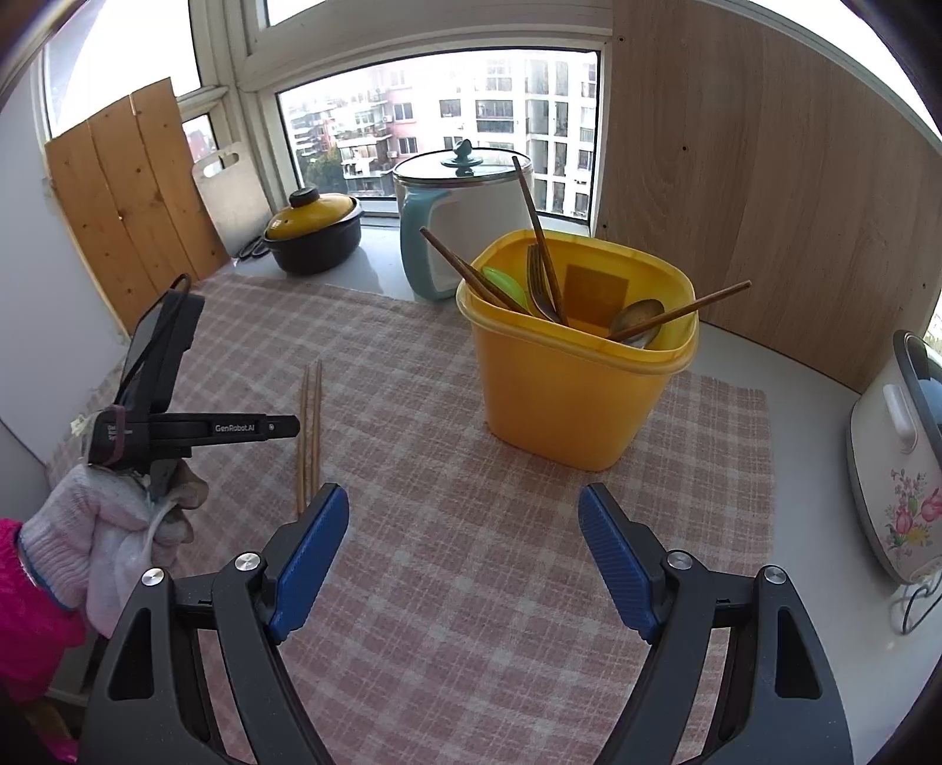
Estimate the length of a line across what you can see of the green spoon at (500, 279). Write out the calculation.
Actual span: about 3.7 cm
Opposite edges: (484, 266), (526, 300)
Apparent span = sqrt((526 - 484)^2 + (300 - 266)^2) = 54 px
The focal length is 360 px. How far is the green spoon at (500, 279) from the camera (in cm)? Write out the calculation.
Depth = focal length * actual span / apparent span = 360 * 3.7 / 54 = 24.7 cm
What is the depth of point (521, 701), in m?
0.167
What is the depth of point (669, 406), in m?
0.306
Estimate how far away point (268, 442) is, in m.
0.311
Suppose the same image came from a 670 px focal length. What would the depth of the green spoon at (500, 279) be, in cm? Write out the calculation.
Depth = focal length * actual span / apparent span = 670 * 3.7 / 54 = 45.9 cm
